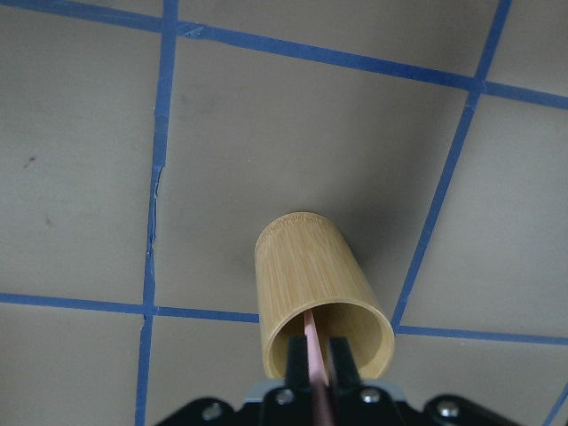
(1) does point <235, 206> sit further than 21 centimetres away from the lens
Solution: yes
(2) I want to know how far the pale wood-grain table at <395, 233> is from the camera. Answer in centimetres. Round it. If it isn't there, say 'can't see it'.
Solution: can't see it
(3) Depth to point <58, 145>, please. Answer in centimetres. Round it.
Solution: 31
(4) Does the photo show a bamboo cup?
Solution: yes
